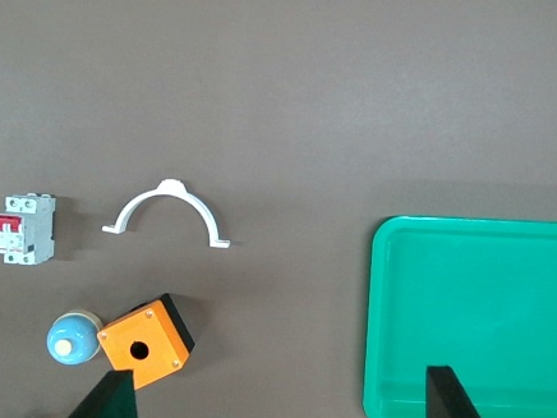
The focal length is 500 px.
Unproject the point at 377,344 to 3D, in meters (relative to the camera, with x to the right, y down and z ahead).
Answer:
(0.117, 0.160, 0.580)

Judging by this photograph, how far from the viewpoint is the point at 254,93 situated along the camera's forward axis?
584 mm

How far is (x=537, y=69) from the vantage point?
0.552 metres

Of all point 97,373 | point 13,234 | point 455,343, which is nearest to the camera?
point 13,234

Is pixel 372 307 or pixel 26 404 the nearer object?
pixel 372 307

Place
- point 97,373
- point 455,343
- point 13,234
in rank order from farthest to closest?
point 97,373
point 455,343
point 13,234

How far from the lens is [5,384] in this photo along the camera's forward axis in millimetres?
654

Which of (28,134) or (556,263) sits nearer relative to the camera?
(556,263)

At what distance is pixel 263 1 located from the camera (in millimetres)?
570

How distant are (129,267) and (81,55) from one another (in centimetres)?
26.0

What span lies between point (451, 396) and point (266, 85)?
49.9cm

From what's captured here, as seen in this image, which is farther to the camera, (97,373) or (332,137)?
(97,373)

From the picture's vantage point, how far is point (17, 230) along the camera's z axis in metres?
0.559

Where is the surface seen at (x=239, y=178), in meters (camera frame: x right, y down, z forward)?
(-0.046, -0.037, 0.598)

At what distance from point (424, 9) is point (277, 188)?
0.887ft

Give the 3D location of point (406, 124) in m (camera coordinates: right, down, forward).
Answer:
(0.152, -0.100, 0.573)

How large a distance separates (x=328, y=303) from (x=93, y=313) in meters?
0.293

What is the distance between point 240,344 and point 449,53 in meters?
0.432

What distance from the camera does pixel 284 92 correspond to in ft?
1.906

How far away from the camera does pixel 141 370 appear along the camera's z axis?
1.881 feet

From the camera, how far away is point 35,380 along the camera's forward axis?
25.62 inches

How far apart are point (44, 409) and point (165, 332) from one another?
0.228 m

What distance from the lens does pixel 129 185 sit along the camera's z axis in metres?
0.611
